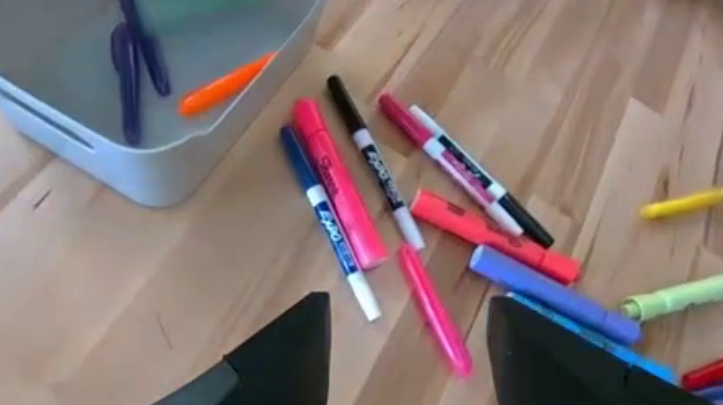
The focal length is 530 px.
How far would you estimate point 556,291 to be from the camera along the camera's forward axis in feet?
1.091

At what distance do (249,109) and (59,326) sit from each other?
0.160 metres

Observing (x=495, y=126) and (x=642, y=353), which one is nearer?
(x=642, y=353)

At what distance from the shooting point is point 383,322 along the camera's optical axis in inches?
12.37

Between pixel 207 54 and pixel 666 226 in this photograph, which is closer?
pixel 207 54

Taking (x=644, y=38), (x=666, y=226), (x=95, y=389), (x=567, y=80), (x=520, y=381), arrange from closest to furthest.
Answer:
(x=520, y=381) → (x=95, y=389) → (x=666, y=226) → (x=567, y=80) → (x=644, y=38)

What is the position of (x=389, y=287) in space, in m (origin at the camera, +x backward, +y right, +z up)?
(-0.325, 0.018, -0.053)

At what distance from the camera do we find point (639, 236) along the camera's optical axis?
0.385m

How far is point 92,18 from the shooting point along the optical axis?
35.2 cm

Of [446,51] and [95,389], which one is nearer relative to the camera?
[95,389]

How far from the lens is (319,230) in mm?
330

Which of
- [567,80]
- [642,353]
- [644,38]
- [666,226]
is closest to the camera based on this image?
[642,353]

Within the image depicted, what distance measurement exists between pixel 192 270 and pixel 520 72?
295mm

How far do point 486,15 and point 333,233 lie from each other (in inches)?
9.76

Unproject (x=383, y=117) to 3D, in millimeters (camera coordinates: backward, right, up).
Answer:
(-379, 16, 60)

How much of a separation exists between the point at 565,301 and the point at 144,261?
0.258 metres

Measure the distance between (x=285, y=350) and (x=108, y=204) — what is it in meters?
0.269

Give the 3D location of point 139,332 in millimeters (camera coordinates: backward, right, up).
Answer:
(-282, -120, -70)

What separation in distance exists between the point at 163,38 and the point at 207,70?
38 mm

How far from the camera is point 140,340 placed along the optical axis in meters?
0.280

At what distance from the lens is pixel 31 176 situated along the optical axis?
0.999ft

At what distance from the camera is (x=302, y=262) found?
1.047ft

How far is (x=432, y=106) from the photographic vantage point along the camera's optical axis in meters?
0.393
